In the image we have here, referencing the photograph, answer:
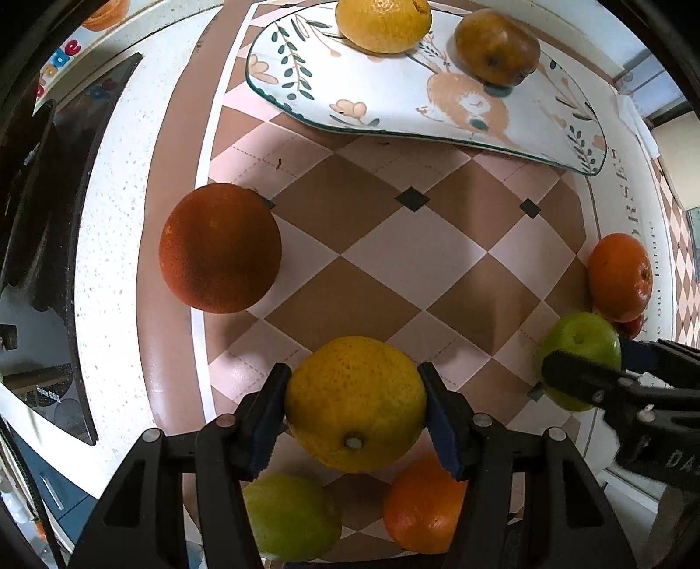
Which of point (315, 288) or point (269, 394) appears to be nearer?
point (269, 394)

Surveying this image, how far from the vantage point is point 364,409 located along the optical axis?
8.0 centimetres

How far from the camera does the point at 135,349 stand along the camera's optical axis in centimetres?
12.9

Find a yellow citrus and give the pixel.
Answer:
(383, 24)

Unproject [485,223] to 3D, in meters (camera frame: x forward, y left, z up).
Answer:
(0.139, -0.078, 0.043)

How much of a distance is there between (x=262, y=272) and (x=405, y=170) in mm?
97

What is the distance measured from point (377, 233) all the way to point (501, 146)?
87 millimetres

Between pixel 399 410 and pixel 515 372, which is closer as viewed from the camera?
pixel 399 410

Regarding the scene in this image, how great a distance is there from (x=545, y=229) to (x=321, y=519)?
215 millimetres

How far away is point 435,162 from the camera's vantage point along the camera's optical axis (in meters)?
0.14

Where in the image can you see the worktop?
(114, 228)

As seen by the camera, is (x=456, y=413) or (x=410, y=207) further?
(x=410, y=207)

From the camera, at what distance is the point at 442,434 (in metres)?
0.08

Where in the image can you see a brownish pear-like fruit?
(496,45)

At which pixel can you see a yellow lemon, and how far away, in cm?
(354,402), 8.1 cm

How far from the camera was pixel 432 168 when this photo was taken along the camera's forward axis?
0.14 metres

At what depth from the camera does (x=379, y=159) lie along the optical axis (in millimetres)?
137

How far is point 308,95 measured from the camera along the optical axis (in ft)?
0.41

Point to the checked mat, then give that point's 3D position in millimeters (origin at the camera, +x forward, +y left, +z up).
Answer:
[416, 262], at (137, -34, 18)

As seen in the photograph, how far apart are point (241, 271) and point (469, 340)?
0.12 meters

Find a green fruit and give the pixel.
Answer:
[290, 518]

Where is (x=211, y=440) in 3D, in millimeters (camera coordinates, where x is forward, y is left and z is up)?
(64, 42, -43)

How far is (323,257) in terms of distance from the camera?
135mm
